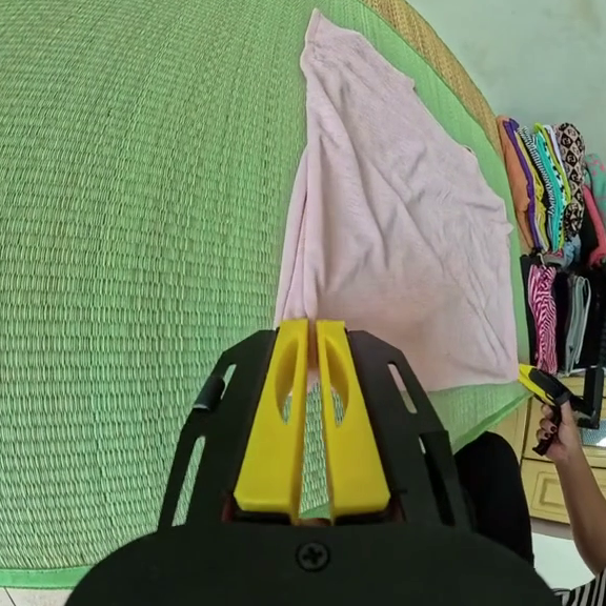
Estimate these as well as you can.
checking depth order, pixel column 415, row 312 or pixel column 456, row 219 nearer the camera? Reply in plain English.
Comparing pixel column 415, row 312 with pixel column 456, row 219, the nearer to the camera is pixel column 415, row 312.
Checking: how far is pixel column 226, row 318 from my camera right now? Reply in plain English.
The estimated depth of pixel column 226, row 318 from the camera is 17.7 cm.
Tell me the distance from the camera to pixel column 390, row 226. Reply in plain English.
From the lens, pixel column 390, row 226 is about 27.2 cm away.
How far away does pixel column 440, row 403 sit from the point where this was shot? Reply in plain English.
The distance from the camera to pixel column 440, row 403 is 29.6 cm.
Tell me the distance from the camera to pixel column 193, row 240. Reply in plain English.
From where the picture was taken, pixel column 193, row 240 is about 17.1 cm away.
How far is pixel column 440, row 403 to pixel column 226, row 318? Reply in plain English.
As the crow flies, pixel column 440, row 403 to pixel column 226, row 318 is 25.4 cm.
Give me the direct distance from pixel column 390, row 226 to pixel column 456, row 219. Reply in plain English.
Going straight from pixel column 390, row 226 to pixel column 456, row 219 covers 18.4 cm.
